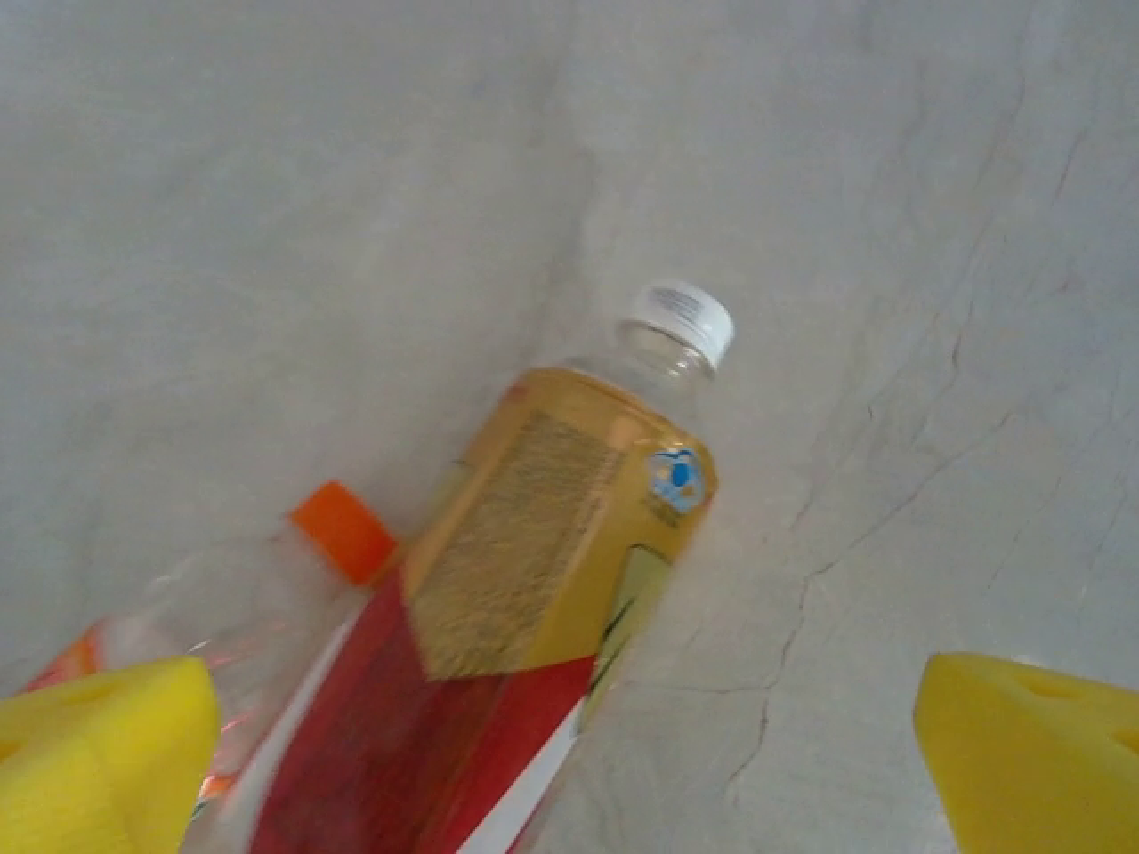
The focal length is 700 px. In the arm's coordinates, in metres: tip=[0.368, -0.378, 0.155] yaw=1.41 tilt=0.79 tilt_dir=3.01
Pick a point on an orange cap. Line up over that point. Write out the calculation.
Orange cap: pixel (340, 532)
Where the gripper would land: (570, 686)
Error right in the image ≈ -0.064 m
Error up in the image ≈ 0.040 m
Image right, in the arm's axes = (cos(yaw), sin(yaw)) = (cos(1.41), sin(1.41)) = (0.160, 0.987)
Image up, in the arm's axes = (-sin(yaw), cos(yaw)) = (-0.987, 0.160)
Move = error right * image right + error up * image up = -0.064 * (0.160, 0.987) + 0.040 * (-0.987, 0.160) = (-0.050, -0.057) m
Target = tip + move = (0.368, -0.378) + (-0.050, -0.057) = (0.318, -0.435) m
Distance to move = sqrt((-0.050)^2 + (-0.057)^2) = 0.076 m
Lined up before moving (within 0.02 m)? 0.076 >= 0.02, so no
